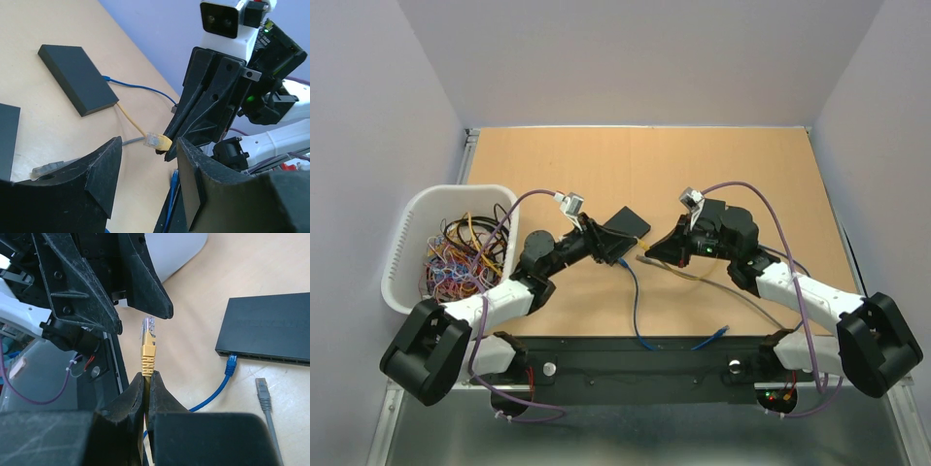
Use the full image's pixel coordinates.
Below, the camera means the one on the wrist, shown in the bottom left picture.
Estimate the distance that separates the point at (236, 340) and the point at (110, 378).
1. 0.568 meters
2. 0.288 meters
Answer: 2
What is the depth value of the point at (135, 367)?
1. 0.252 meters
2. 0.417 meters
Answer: 2
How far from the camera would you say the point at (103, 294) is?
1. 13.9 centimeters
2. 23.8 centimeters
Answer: 1
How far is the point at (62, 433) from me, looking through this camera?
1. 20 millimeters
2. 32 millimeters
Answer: 2
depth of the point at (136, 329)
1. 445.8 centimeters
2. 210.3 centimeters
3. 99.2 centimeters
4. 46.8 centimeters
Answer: 4
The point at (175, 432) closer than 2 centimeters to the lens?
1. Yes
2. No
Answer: 2
